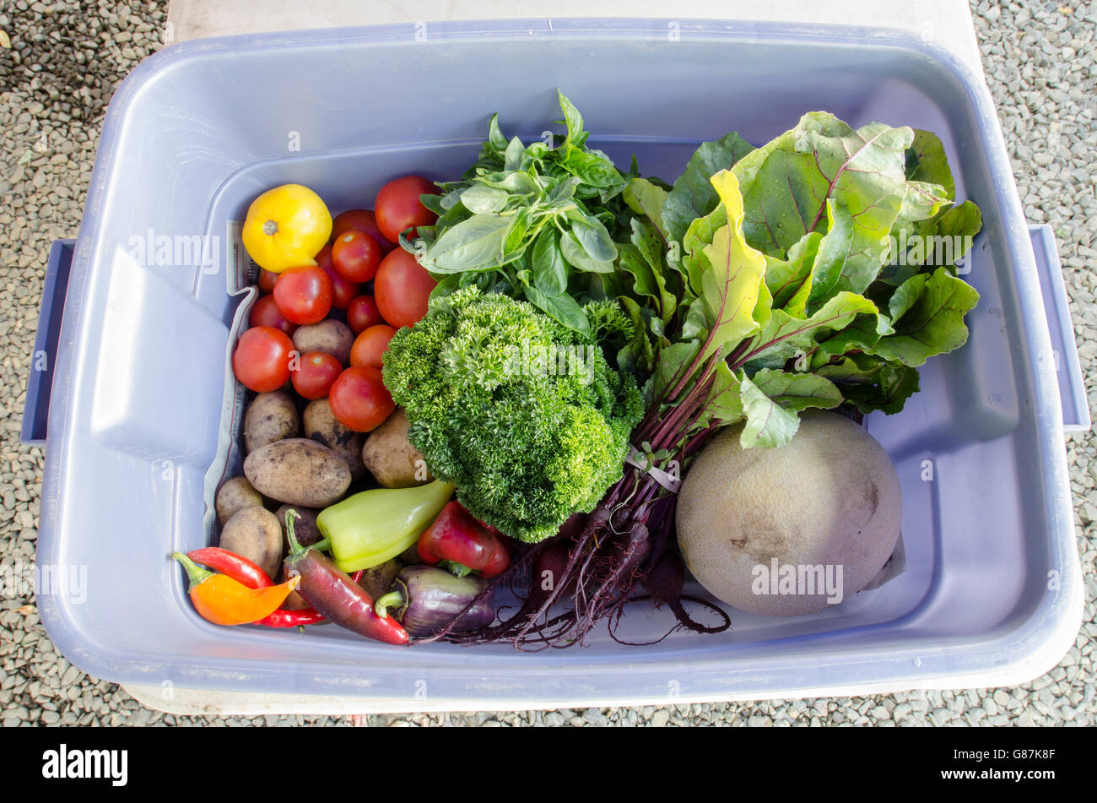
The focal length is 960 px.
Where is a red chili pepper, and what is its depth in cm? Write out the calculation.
Position in the image: (252, 579)
Edge pixels: (202, 549), (316, 623)
Size in pixels = √((316 − 202)² + (623 − 549)²) = 136 px
True size ≈ 10.1 cm
Distance = focal length × true size ÷ size in pixels = 960 × 10.1 ÷ 136 = 71.3 cm
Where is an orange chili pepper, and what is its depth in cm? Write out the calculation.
Position in the image: (231, 596)
Edge pixels: (190, 587), (280, 605)
Size in pixels = √((280 − 190)² + (605 − 587)²) = 92 px
True size ≈ 6.7 cm
Distance = focal length × true size ÷ size in pixels = 960 × 6.7 ÷ 92 = 69.9 cm
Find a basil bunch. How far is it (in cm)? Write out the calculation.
Position in the image: (531, 222)
Edge pixels: (419, 261), (636, 173)
Size in pixels = √((636 − 419)² + (261 − 173)²) = 234 px
True size ≈ 16.3 cm
Distance = focal length × true size ÷ size in pixels = 960 × 16.3 ÷ 234 = 66.9 cm
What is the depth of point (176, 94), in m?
0.71
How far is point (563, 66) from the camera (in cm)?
70.7
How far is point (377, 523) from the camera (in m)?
0.73
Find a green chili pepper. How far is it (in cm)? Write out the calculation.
Position in the image: (380, 523)
Edge pixels: (332, 545), (452, 491)
Size in pixels = √((452 − 332)² + (545 − 491)²) = 132 px
True size ≈ 10.1 cm
Distance = focal length × true size ÷ size in pixels = 960 × 10.1 ÷ 132 = 73.5 cm
